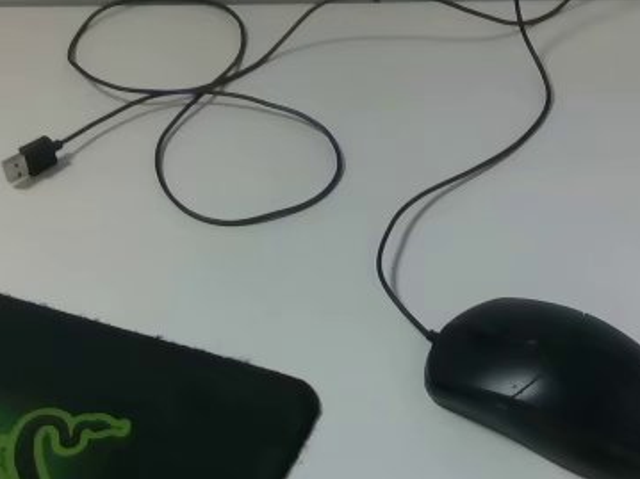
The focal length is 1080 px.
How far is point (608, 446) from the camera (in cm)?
40.8
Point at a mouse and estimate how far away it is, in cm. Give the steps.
Position in the image: (560, 390)
Edge pixels: (538, 453), (604, 322)
Size in the image = √((604 − 538)² + (453 − 322)²) = 147 px
Actual size ≈ 5.8 cm
Distance from the camera = focal length × actual size / size in the image = 1080 × 5.8 / 147 = 42.6 cm
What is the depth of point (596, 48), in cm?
59.8
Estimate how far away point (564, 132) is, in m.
0.556
